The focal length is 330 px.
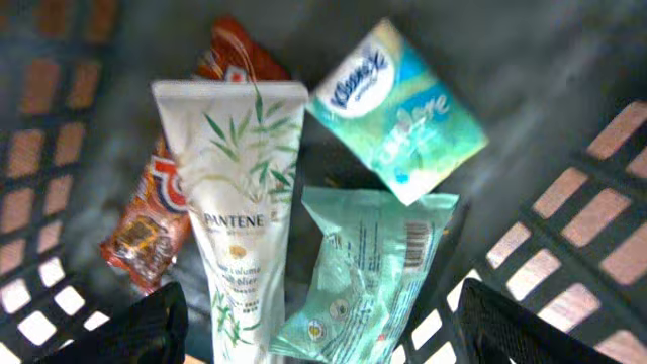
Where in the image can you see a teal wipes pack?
(369,267)

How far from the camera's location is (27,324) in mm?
196

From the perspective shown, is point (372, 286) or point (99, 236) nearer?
point (372, 286)

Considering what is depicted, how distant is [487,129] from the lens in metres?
0.174

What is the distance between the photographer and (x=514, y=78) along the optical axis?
163 mm

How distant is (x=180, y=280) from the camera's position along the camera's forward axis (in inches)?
9.16

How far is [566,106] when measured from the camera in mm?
158

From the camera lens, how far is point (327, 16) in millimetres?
161

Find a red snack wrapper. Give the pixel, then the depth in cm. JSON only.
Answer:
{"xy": [153, 216], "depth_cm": 19.0}

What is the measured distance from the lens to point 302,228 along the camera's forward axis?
0.668 ft

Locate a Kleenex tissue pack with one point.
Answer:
(399,105)

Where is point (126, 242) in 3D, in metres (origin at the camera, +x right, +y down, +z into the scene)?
(-0.121, 0.036, 0.198)

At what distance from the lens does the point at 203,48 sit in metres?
0.172

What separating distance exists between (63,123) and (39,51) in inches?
1.73

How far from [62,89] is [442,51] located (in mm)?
199

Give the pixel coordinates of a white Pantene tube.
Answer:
[238, 213]

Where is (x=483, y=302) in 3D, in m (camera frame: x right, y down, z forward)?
(0.039, 0.029, 0.080)

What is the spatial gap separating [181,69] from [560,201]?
199 millimetres

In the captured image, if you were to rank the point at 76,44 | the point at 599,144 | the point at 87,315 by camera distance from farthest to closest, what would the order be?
1. the point at 87,315
2. the point at 76,44
3. the point at 599,144

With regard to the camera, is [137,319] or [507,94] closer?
[137,319]

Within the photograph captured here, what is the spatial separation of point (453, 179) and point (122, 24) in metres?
0.197
